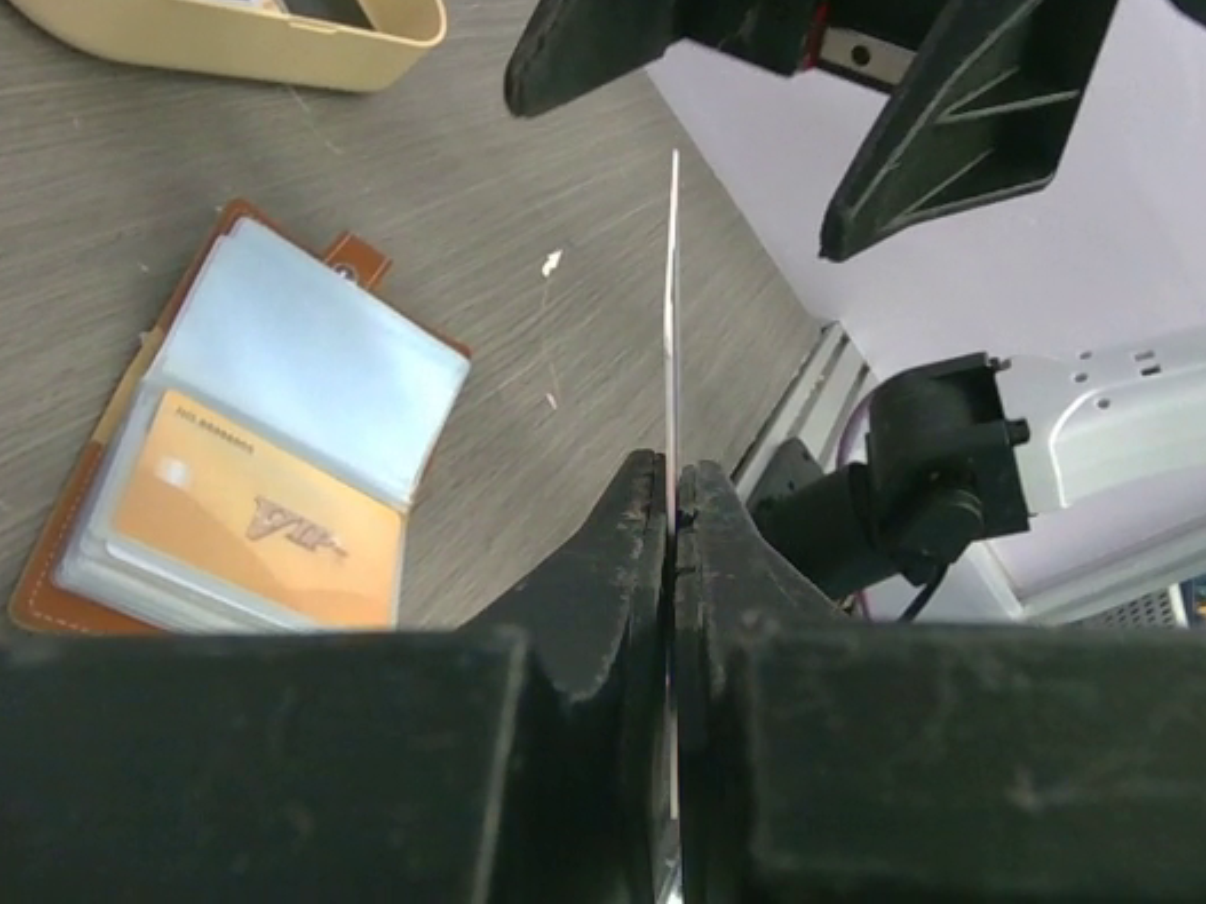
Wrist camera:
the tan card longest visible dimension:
8 cm
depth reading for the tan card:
28 cm
